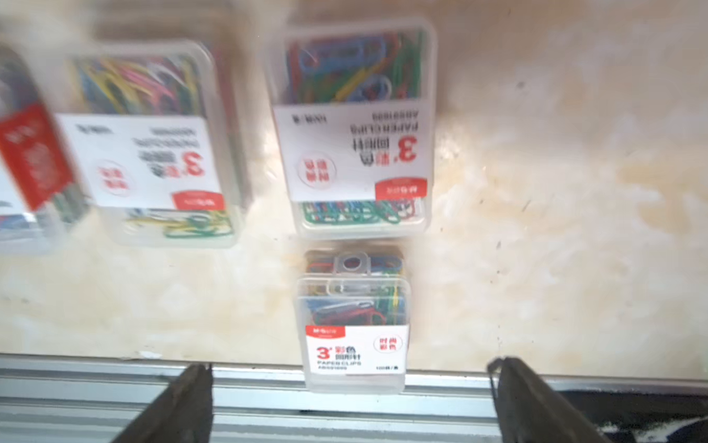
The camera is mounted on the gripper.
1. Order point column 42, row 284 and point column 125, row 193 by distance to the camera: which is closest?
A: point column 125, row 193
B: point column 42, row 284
A
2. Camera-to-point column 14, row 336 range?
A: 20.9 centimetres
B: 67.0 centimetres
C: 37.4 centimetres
A
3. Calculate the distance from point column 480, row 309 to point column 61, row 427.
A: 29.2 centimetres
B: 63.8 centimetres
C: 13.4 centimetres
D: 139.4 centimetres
A
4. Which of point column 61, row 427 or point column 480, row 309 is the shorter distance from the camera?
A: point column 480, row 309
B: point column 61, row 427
A
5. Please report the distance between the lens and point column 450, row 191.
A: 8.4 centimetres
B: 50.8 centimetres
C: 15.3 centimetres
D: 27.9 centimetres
C
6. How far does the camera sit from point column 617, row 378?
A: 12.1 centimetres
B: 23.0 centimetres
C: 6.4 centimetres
B
